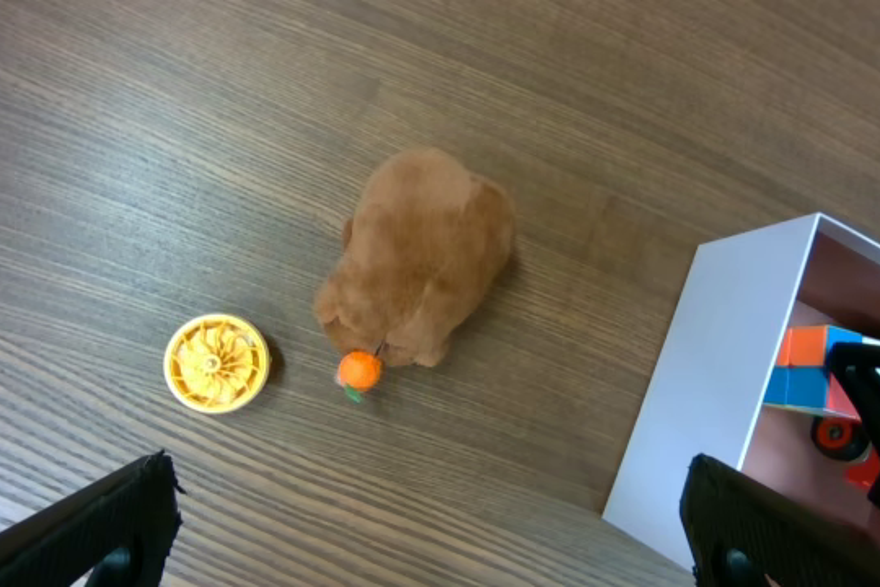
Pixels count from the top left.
1. In the approach direction, what's the distance between the fingertips and the brown plush bear near (429, 229)?
Measured along the approach axis, the fingertips are short of the brown plush bear near (429, 229) by 150 mm.
